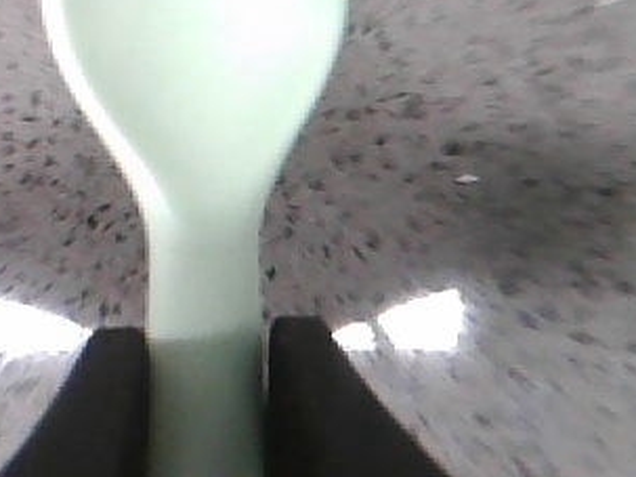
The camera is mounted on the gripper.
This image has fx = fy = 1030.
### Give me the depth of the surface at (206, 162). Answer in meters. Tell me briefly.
The surface at (206, 162) is at a depth of 0.117 m.

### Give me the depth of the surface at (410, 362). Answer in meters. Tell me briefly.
The surface at (410, 362) is at a depth of 0.187 m.

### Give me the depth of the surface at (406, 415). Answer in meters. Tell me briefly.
The surface at (406, 415) is at a depth of 0.188 m.

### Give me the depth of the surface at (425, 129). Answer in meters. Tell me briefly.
The surface at (425, 129) is at a depth of 0.179 m.

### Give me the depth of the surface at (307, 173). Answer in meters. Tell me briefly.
The surface at (307, 173) is at a depth of 0.179 m.

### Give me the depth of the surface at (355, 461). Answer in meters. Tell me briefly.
The surface at (355, 461) is at a depth of 0.089 m.

